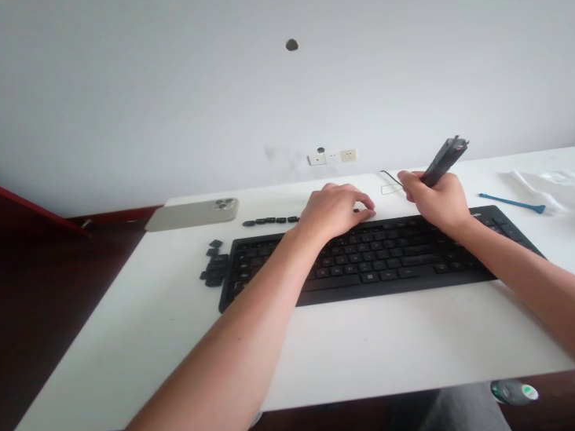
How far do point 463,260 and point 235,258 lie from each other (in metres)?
0.321

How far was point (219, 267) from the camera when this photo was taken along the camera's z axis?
1.282 feet

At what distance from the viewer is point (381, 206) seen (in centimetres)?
42.1

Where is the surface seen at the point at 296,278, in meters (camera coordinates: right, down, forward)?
(0.011, 0.096, 0.285)

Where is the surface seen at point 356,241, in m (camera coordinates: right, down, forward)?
(0.100, 0.049, 0.343)

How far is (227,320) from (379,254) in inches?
7.94

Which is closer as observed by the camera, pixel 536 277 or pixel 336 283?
pixel 536 277

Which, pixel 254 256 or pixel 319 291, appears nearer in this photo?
pixel 319 291

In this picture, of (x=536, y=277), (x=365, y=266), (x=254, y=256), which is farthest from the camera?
(x=254, y=256)

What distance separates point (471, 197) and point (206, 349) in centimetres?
46.3

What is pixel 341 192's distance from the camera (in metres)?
0.348

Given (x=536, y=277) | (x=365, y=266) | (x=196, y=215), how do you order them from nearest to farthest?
(x=536, y=277) < (x=365, y=266) < (x=196, y=215)

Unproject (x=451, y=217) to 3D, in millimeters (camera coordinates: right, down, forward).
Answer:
(194, 3, 255)

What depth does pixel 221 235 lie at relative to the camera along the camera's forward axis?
46.1 cm

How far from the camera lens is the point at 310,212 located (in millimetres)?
343

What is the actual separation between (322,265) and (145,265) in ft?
0.938

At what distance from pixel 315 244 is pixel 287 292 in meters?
0.078

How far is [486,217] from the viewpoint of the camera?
0.309 meters

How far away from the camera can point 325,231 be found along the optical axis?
1.031ft

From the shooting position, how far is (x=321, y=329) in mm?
283

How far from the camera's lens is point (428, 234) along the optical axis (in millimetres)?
315

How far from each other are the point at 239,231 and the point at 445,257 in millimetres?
338

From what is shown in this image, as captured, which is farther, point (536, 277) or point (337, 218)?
point (337, 218)
